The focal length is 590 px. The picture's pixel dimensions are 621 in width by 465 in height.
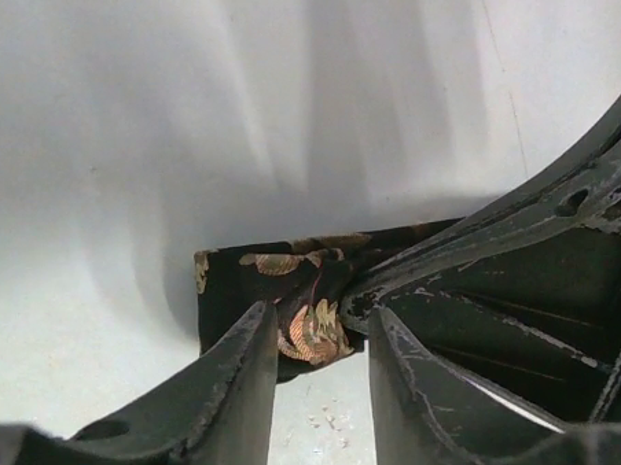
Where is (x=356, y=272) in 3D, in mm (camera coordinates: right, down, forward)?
(15, 13, 191)

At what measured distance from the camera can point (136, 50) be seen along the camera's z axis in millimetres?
162

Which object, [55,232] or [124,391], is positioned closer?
[124,391]

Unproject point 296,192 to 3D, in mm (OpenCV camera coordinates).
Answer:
(-5, -13, 192)

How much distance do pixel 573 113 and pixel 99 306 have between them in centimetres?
22.8

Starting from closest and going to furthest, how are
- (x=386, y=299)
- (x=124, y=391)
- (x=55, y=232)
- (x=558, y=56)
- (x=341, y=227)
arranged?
(x=124, y=391)
(x=55, y=232)
(x=386, y=299)
(x=341, y=227)
(x=558, y=56)

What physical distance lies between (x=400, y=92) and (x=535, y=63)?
0.269 feet

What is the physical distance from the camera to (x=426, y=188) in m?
0.224

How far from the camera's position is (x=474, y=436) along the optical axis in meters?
0.077

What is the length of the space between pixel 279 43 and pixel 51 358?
0.372 ft

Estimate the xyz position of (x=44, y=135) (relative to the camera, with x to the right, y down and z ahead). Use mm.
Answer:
(-67, -24, 151)

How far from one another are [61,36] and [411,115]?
0.121 m

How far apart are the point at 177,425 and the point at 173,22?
0.123m

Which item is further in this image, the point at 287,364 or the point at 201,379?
the point at 287,364

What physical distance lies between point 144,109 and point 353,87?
0.074 metres

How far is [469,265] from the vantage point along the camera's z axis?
161 mm

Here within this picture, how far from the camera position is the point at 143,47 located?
0.163 meters

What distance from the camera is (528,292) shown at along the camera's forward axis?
0.158m

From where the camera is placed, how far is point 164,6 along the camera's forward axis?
16.6cm

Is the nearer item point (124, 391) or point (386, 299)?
point (124, 391)

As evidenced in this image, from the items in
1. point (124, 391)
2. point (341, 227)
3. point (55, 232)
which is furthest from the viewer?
point (341, 227)

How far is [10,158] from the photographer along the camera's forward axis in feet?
0.480

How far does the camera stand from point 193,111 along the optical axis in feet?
0.563
